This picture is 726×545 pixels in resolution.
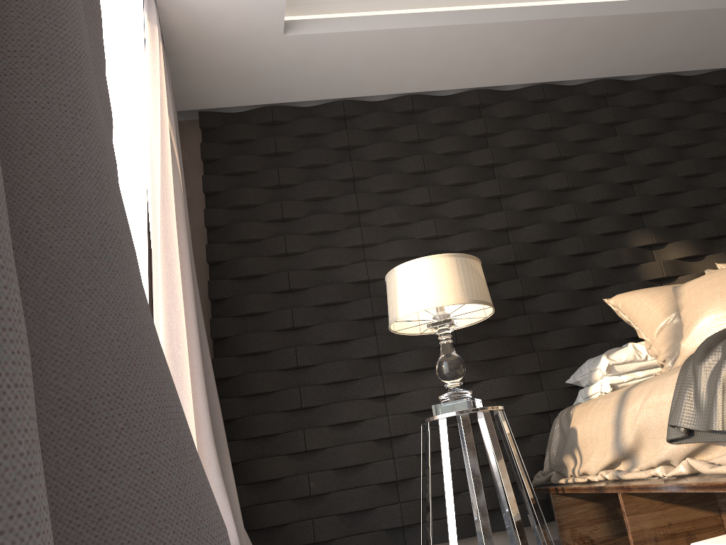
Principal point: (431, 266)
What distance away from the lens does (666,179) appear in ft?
11.9

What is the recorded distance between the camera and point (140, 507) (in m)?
0.34

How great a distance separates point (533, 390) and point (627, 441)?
1.05 meters

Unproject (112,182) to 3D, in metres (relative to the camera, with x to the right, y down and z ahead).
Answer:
(-0.21, -0.06, 0.42)

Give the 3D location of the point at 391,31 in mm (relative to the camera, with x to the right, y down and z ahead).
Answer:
(-202, -1174, 3122)

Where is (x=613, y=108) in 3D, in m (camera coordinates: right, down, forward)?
(1.10, -0.95, 3.75)

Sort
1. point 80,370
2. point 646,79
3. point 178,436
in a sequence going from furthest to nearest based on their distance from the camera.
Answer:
point 646,79 → point 178,436 → point 80,370

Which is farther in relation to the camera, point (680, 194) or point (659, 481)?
point (680, 194)

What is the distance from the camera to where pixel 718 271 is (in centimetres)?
244

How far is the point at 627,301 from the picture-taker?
9.33 ft

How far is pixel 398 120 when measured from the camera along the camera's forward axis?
359 cm

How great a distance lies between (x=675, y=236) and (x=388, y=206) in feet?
5.35

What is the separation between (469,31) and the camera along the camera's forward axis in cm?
322

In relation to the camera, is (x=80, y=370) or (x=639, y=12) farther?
(x=639, y=12)

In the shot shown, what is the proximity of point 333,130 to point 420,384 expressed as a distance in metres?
1.51

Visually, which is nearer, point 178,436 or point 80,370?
point 80,370

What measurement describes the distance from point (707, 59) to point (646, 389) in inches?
103

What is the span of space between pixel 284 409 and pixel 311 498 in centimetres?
43

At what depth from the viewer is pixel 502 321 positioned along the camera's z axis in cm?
325

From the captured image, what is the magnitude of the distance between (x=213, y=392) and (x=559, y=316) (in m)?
1.75

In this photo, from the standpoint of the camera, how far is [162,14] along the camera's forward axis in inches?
109

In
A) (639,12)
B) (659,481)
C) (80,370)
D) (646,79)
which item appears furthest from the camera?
(646,79)

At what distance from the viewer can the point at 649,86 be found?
3867 mm
